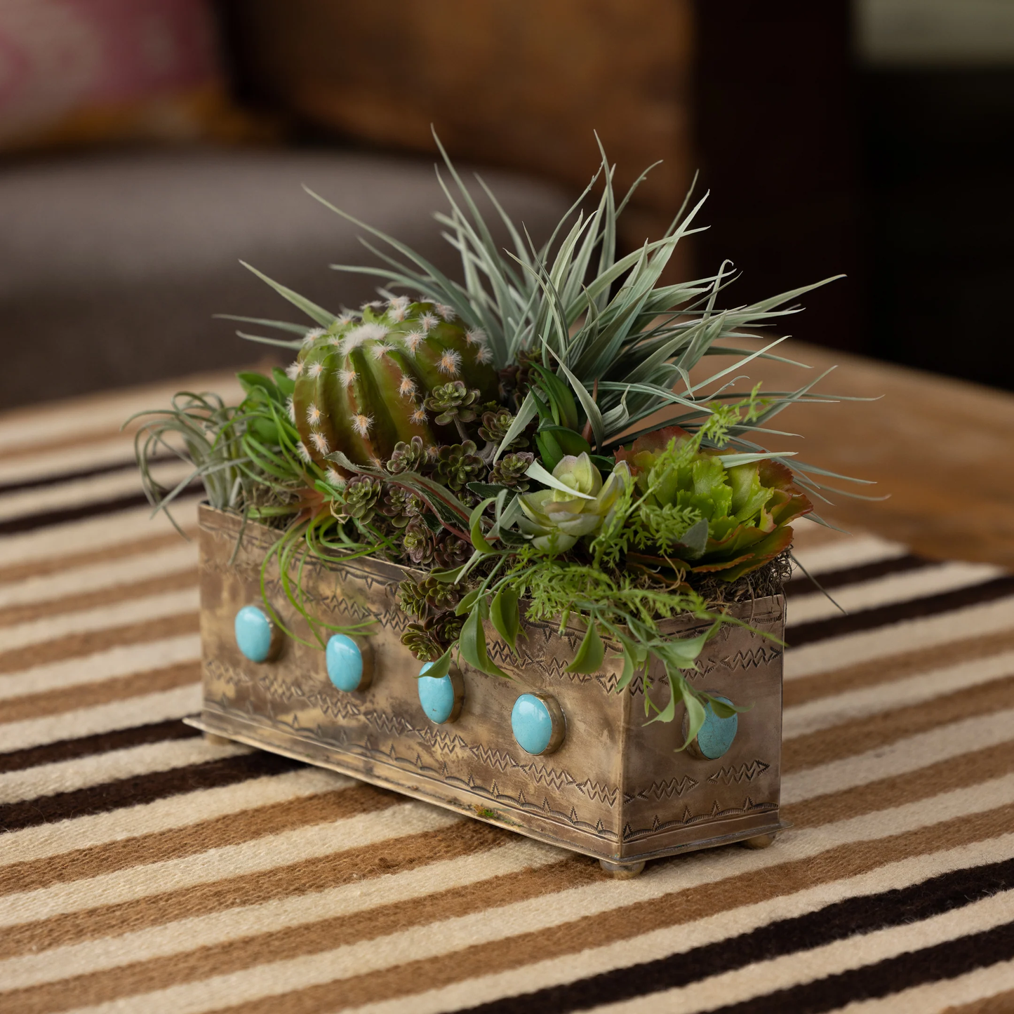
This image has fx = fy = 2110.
**Question:** Tell me how long the barrel cactus located at [391, 382] is, end to end. Answer in a sentence.
**Answer:** Along its longest axis, the barrel cactus located at [391, 382] measures 99 millimeters.

**Question:** Does a 190 millimeters opening suffice to grasp the potted plant arrangement across its width?
**Answer:** No

**Question:** Is it the oval turquoise stone located at [344, 662] or the rectangular metal planter located at [481, 751] that's larger? Answer in a sentence.
**Answer:** Measured along its longest side, the larger of the oval turquoise stone located at [344, 662] and the rectangular metal planter located at [481, 751] is the rectangular metal planter.

**Question:** Sanity check: how long is the turquoise cabochon stone located at [717, 732] really? Answer in a sentence.
**Answer:** End to end, the turquoise cabochon stone located at [717, 732] spans about 31 millimeters.

